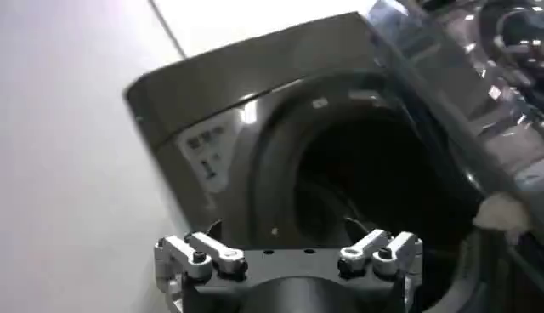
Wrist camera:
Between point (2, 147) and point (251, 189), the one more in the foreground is point (251, 189).
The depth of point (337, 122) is 599 mm.
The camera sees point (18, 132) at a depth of 1115 mm.
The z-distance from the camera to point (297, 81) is 560 mm.
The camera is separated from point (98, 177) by 1102 mm.
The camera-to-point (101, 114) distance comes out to 1220 mm.
